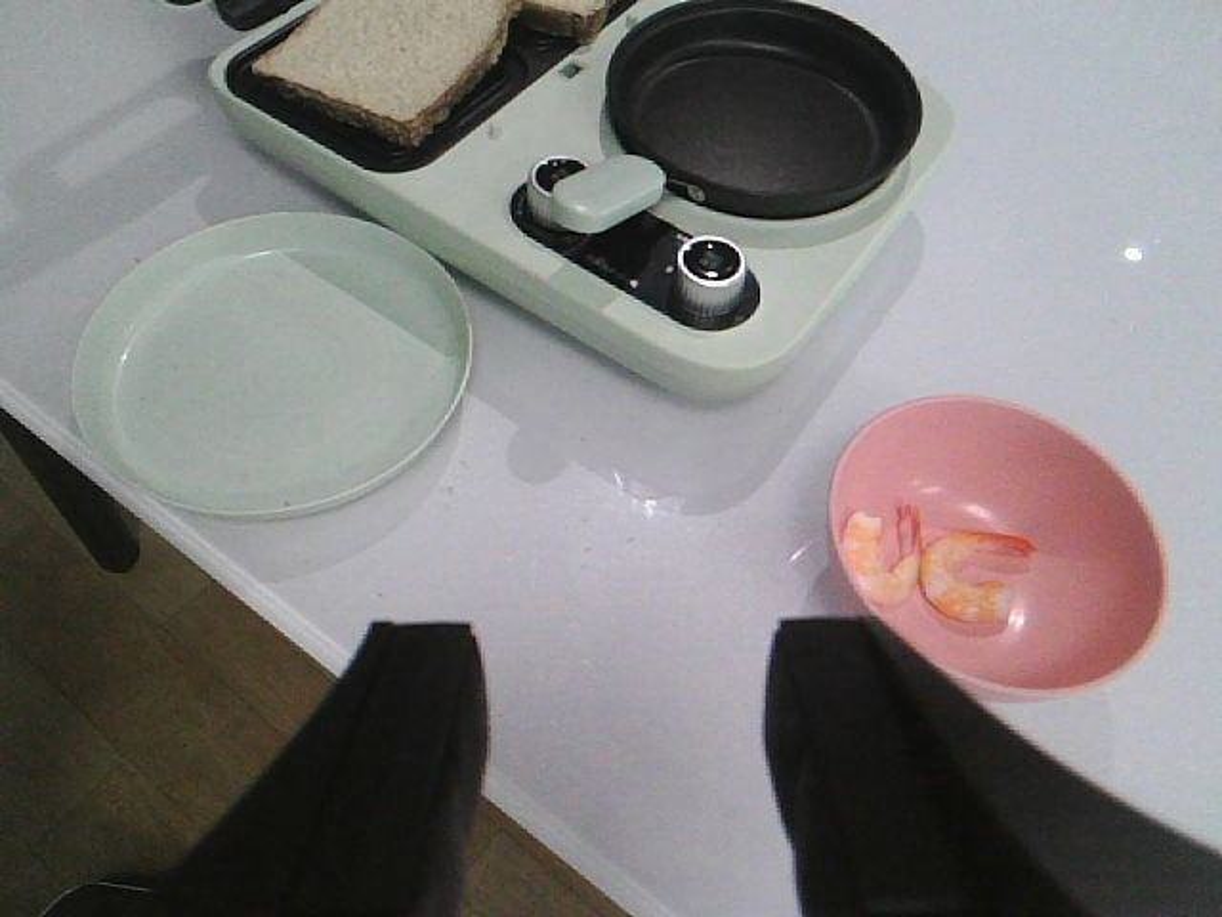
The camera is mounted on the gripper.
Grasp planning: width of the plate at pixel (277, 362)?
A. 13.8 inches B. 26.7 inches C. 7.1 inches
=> C
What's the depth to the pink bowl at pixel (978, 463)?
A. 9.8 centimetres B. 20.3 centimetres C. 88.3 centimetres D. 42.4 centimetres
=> D
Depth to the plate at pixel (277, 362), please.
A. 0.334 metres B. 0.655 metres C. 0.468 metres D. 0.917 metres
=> C
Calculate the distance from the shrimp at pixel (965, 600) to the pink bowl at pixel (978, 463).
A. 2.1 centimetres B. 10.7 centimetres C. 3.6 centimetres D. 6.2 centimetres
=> D
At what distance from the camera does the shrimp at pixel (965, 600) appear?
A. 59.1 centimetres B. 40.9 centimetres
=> B
